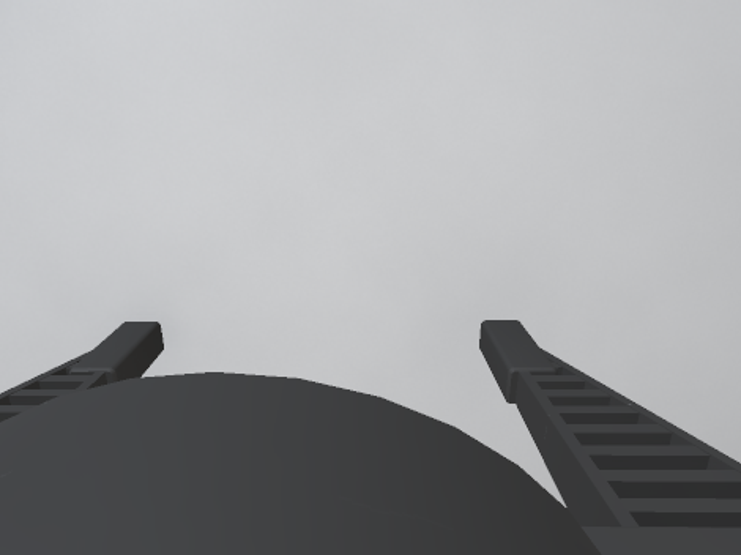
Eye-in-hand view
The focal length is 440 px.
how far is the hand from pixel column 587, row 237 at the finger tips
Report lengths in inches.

2.7

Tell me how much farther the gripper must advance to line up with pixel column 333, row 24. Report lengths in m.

0.015

